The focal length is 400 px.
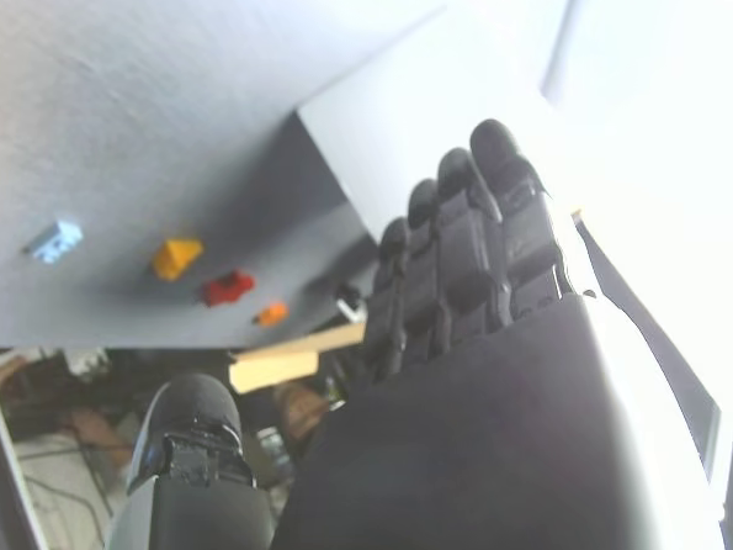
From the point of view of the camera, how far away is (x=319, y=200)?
0.44 metres

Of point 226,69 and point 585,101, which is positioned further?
point 585,101

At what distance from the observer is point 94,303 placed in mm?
402

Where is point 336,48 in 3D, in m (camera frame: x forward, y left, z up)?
(0.277, 0.019, 0.150)

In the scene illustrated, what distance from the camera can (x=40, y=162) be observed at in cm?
24.4

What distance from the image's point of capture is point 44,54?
0.20 m

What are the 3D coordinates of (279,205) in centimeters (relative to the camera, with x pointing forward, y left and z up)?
(40.9, 8.5, 6.8)

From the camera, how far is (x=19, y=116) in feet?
0.71

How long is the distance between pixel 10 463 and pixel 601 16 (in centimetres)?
83.4

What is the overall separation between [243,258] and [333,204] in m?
0.12

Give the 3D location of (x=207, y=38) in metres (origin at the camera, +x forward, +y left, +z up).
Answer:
(0.229, 0.085, 0.127)

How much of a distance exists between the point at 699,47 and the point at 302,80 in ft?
0.97

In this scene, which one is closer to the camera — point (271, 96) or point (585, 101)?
point (271, 96)

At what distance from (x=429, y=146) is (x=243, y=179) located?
0.16 metres

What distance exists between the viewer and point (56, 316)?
1.272ft

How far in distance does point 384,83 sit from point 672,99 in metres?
0.25

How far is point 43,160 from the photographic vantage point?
0.24m

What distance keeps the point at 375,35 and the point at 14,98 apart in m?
0.21

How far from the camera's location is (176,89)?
246 mm

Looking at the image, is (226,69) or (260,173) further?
(260,173)

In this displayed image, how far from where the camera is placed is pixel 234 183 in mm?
347
